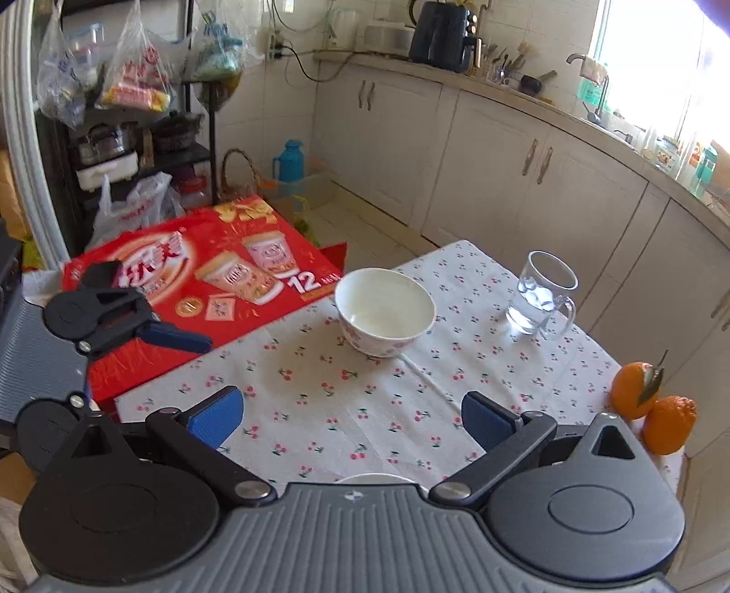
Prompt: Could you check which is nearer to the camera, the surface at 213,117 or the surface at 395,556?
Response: the surface at 395,556

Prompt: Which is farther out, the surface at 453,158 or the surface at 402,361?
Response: the surface at 453,158

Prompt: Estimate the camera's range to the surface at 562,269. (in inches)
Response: ~16.0 inches

